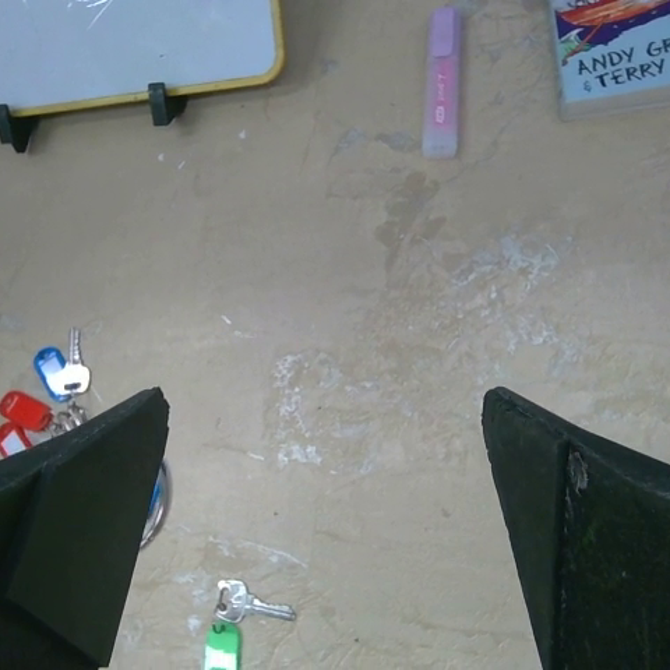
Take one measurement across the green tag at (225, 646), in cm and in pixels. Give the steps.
True size: about 2.3 cm
Edges: (205, 645), (240, 647)
Size in pixels = sqrt((240 - 205)^2 + (647 - 645)^2) = 35 px
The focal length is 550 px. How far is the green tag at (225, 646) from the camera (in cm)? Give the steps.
Distance from the camera = focal length * true size / size in pixels = 550 * 2.3 / 35 = 36.1 cm
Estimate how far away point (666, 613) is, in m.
0.070
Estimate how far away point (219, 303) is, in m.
0.402
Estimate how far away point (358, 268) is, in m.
0.381
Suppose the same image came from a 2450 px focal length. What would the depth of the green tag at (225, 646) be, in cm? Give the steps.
Distance from the camera = focal length * true size / size in pixels = 2450 * 2.3 / 35 = 161.0 cm
